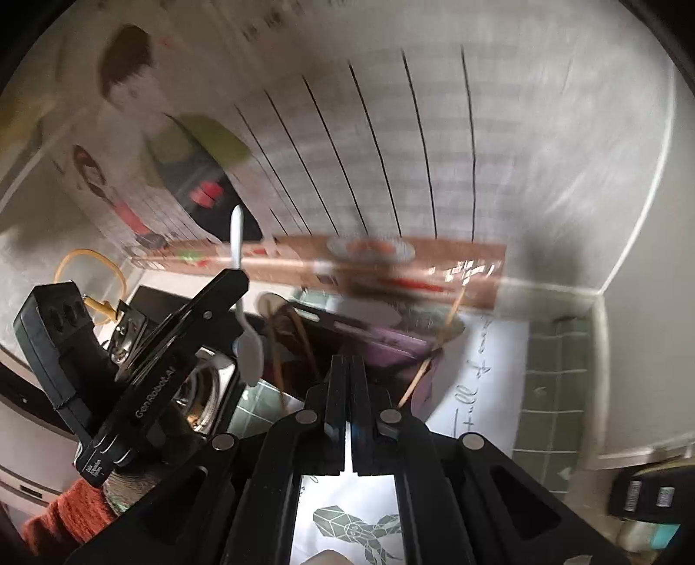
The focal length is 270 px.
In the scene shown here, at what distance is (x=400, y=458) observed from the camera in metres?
0.063

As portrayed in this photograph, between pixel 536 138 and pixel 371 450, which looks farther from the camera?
pixel 536 138

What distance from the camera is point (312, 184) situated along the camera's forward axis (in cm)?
27.3

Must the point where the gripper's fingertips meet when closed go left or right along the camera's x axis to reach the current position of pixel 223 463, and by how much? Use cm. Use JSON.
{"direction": "left", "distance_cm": 3.4}

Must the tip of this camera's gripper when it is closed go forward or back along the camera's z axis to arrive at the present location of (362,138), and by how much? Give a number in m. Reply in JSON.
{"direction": "forward", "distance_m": 0.077}

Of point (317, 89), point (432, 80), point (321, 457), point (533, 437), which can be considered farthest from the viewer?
point (533, 437)

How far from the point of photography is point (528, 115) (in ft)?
0.421

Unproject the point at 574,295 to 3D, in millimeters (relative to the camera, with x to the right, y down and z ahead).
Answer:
(286, 1, 246)

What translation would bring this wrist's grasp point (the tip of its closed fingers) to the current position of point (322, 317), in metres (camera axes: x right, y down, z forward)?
(-0.026, -0.012, 0.153)

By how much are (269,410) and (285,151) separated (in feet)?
1.094

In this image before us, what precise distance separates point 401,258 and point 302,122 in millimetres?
202

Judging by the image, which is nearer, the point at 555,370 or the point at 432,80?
the point at 432,80

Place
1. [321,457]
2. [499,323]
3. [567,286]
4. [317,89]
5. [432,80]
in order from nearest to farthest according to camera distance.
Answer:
[321,457] < [432,80] < [317,89] < [567,286] < [499,323]

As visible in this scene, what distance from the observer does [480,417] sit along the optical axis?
0.862 ft

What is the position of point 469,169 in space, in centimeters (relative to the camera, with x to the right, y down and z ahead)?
(10.6, -10.8, 19.5)

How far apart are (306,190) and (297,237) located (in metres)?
0.100

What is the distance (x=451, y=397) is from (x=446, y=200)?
0.224m

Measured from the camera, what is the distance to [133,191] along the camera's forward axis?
397mm

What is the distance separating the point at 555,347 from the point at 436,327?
17.2 centimetres

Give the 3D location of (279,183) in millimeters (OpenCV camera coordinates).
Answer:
(-79, -131, 286)

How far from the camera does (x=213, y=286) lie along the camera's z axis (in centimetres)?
16.0

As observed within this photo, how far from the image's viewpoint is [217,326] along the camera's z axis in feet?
0.488

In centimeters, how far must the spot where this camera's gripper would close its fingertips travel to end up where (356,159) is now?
19.1

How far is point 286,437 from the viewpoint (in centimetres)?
6.7

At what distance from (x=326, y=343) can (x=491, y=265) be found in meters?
0.209

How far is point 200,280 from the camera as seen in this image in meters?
0.587

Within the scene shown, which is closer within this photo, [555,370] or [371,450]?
[371,450]
